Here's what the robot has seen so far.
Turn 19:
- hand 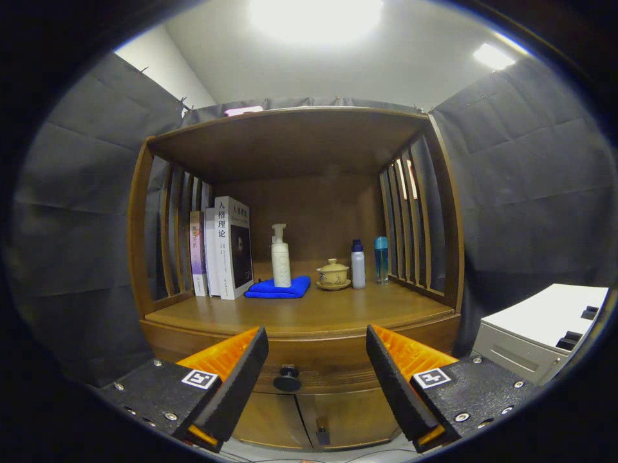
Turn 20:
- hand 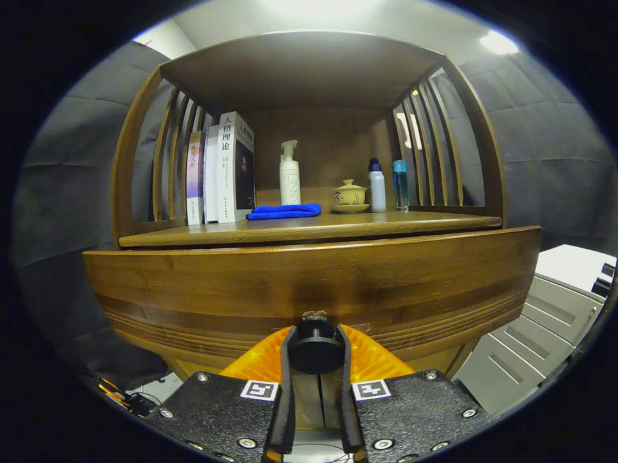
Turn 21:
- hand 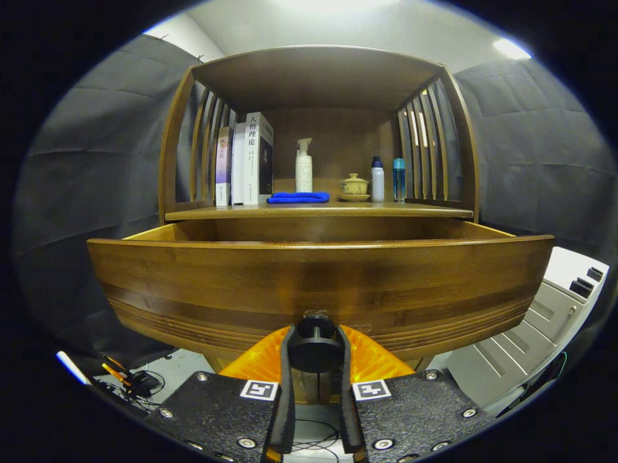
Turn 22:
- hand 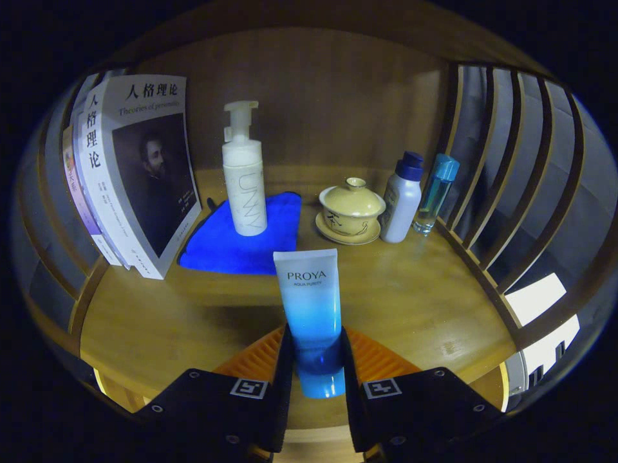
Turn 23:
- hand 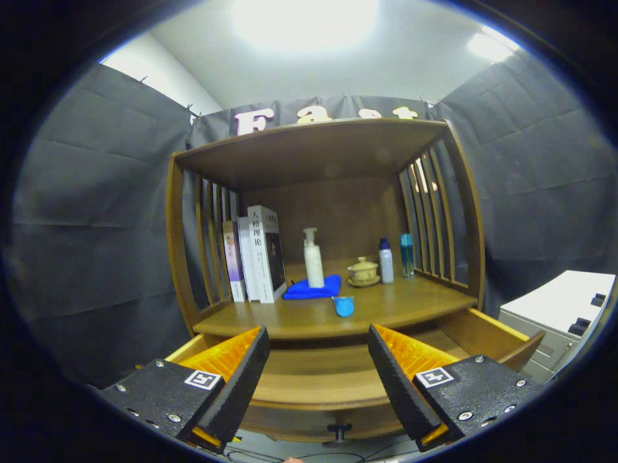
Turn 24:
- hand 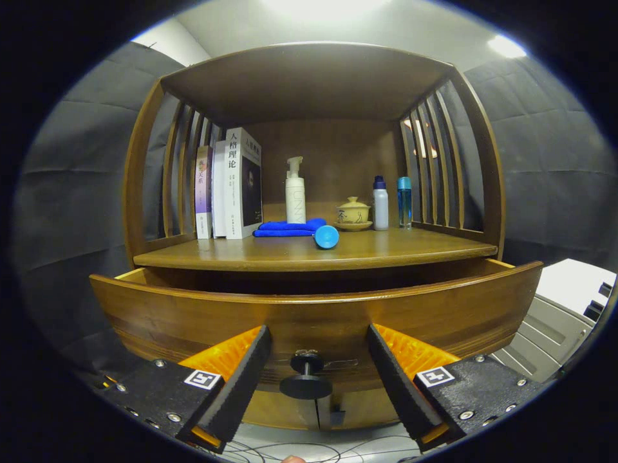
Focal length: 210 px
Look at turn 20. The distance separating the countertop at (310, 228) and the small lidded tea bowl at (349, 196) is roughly 258 mm.
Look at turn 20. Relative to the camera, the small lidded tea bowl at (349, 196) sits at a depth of 428 mm.
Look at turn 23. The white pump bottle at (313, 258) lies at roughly 540 mm from the camera.
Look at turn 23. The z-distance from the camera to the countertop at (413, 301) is 345 mm.
